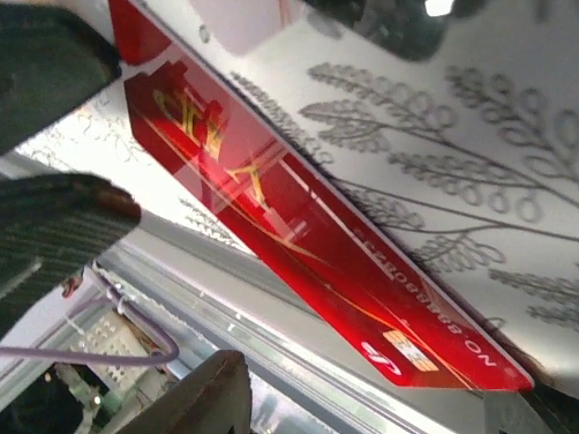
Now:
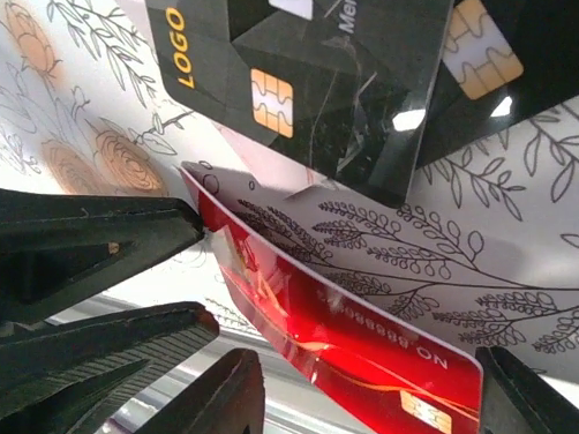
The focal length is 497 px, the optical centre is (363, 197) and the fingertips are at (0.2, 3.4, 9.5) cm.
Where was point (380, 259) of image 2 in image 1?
[409, 173]
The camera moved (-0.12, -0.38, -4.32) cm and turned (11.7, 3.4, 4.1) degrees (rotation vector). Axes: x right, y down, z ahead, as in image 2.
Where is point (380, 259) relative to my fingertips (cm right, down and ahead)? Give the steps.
Match in image 1: (409, 173)
Lens distortion: small
With the camera's turn undone = (409, 173) rotated by (-11.7, -3.4, -4.1) degrees = (381, 273)
Disparity in y = 273 - 259 = 14 px
Pixels from centre = 273 - 197 = 76 px
Depth = (focal length × move down - pixels from centre × move ahead) / disparity = (497 × (-0.38) - 76 × (-4.32)) / 14 = (-188.86 - (-328.32)) / 14 = 139.46 / 14 = 10.0 cm
Right of the camera = (x - centre x) × depth / focal length = (380 - 363) × 10.0 / 497 = 0.3 cm
Down from the camera = (y - centre y) × depth / focal length = (259 - 197) × 10.0 / 497 = 1.2 cm
From the fingertips = (right, down, depth) - fingertips = (0.3, 1.2, 10.0) - (0.2, 3.4, 9.5) = (0.1, -2.2, 0.5) cm
Would closing now pinch that exact spot? maybe
